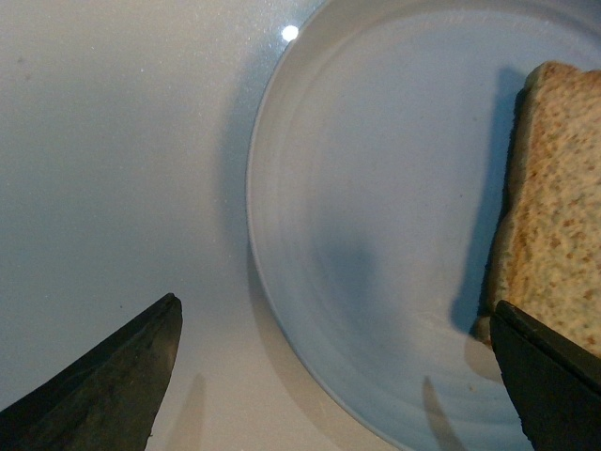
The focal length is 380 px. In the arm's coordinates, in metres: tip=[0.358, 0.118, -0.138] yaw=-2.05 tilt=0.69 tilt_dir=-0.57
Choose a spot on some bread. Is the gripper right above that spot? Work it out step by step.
Bread: pixel (559, 236)
Going straight down, the gripper lands at: (315, 305)
Offset right in the picture: about 0.084 m
Offset up in the picture: about 0.025 m
Picture right, in the arm's axes = (cos(yaw), sin(yaw)) = (cos(-2.05), sin(-2.05)) = (-0.461, -0.887)
Picture up, in the arm's axes = (-sin(yaw), cos(yaw)) = (0.887, -0.461)
Move = offset right * picture right + offset up * picture up = 0.084 * (-0.461, -0.887) + 0.025 * (0.887, -0.461) = (-0.017, -0.086) m
Target = tip + move = (0.358, 0.118) + (-0.017, -0.086) = (0.341, 0.032) m
Distance to move = sqrt((-0.017)^2 + (-0.086)^2) = 0.088 m
Lined up (within 0.02 m)? 0.088 >= 0.02, so no
